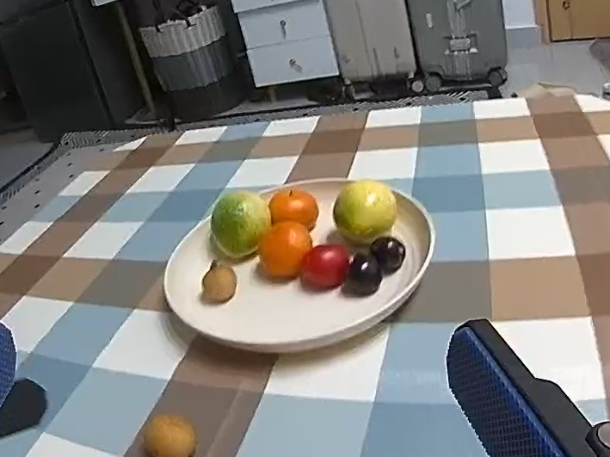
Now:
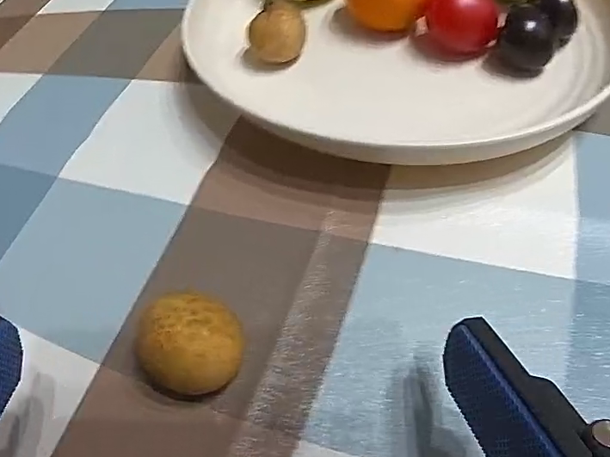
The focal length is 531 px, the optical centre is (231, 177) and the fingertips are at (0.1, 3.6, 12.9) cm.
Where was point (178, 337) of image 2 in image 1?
[163, 430]
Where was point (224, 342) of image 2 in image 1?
[186, 434]
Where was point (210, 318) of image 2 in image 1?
[179, 423]
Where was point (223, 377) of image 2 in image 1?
[186, 453]
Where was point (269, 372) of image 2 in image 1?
[210, 453]
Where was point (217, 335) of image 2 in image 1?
[182, 430]
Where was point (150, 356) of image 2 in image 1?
[150, 443]
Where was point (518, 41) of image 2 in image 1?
[357, 276]
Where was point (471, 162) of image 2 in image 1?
[321, 346]
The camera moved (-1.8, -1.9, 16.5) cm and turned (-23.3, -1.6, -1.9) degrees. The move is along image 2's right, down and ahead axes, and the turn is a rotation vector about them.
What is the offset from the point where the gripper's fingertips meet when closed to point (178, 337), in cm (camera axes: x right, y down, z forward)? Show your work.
Match in image 1: (163, 430)
Lens distortion: too large to triangulate
Depth ~ 13.4 cm
Right of the camera ~ -1.4 cm
Down from the camera ~ 4.2 cm
Offset = (right, down, depth) - fingertips = (-1.4, 4.2, 13.4) - (0.1, 3.6, 12.9) = (-1.5, 0.6, 0.5) cm
Between the fingers? yes
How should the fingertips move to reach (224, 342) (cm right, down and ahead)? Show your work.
Match in image 1: (186, 434)
Lens distortion: too large to triangulate
Depth ~ 13.6 cm
Right of the camera ~ -0.2 cm
Down from the camera ~ 4.4 cm
Offset = (right, down, depth) - fingertips = (-0.2, 4.4, 13.6) - (0.1, 3.6, 12.9) = (-0.3, 0.8, 0.7) cm
Between the fingers? yes
